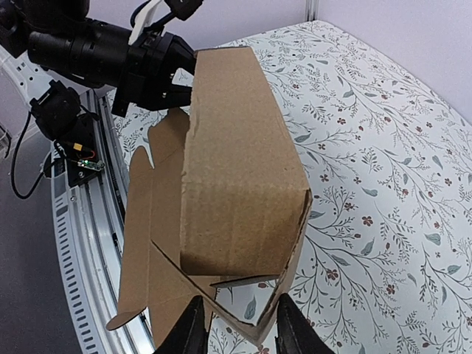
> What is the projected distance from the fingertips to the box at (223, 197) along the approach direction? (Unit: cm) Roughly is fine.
Around 2cm forward.
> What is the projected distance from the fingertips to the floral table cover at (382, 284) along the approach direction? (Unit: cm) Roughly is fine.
Around 13cm forward.
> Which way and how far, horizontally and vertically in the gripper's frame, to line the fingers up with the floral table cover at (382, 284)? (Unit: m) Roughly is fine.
It's 0.19m to the right and 0.16m down in the gripper's frame.
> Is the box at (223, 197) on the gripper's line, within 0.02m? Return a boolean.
False
